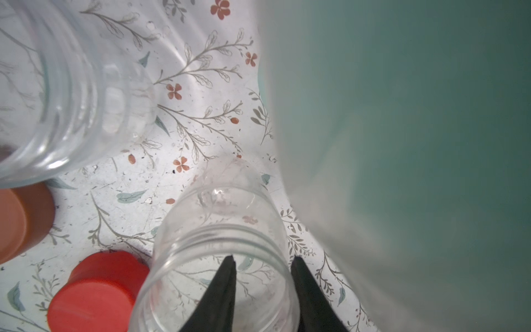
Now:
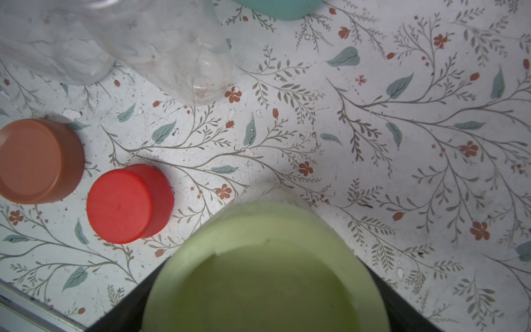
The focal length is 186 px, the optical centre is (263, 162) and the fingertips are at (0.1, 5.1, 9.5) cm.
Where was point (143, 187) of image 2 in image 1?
[126, 295]
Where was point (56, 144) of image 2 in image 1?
[22, 210]
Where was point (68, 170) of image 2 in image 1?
[30, 237]
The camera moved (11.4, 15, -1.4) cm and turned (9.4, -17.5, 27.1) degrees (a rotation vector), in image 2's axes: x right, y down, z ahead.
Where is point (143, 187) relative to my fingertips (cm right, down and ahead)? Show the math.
Match in image 1: (126, 295)
Lens distortion: small
Without the rotation = (126, 295) rotated by (-9.4, 17.5, -27.1) degrees = (264, 366)
Shift in y = 366 - 187 = 179 px
Pixels from centre = 366 - 162 = 204 px
Depth = (focal length × move down - pixels from centre × move ahead) / shift = (186 × 15 - 204 × (-1.4)) / 179 = (2790 - (-285.6)) / 179 = 3075.6 / 179 = 17.2 cm
Right of the camera = (x - centre x) × depth / focal length = (143 - 263) × 17.2 / 186 = -11.1 cm
Down from the camera = (y - centre y) × depth / focal length = (187 - 162) × 17.2 / 186 = 2.3 cm
Offset = (right, down, depth) - fingertips = (-11.1, 2.3, 17.2) - (0.1, 5.1, 9.5) = (-11.2, -2.8, 7.7) cm
Between the fingers? no
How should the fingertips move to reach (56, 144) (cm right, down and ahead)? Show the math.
Match in image 1: (22, 210)
Lens distortion: small
Without the rotation = (22, 210) rotated by (-9.4, 17.5, -27.1) degrees = (161, 304)
Shift in y = 304 - 144 = 160 px
Pixels from centre = 304 - 162 = 142 px
Depth = (focal length × move down - pixels from centre × move ahead) / shift = (186 × 15 - 142 × (-1.4)) / 160 = (2790 - (-198.8)) / 160 = 2988.8 / 160 = 18.7 cm
Right of the camera = (x - centre x) × depth / focal length = (56 - 263) × 18.7 / 186 = -20.8 cm
Down from the camera = (y - centre y) × depth / focal length = (144 - 162) × 18.7 / 186 = -1.8 cm
Offset = (right, down, depth) - fingertips = (-20.8, -1.8, 18.7) - (0.1, 5.1, 9.5) = (-20.9, -6.9, 9.2) cm
Between the fingers? no
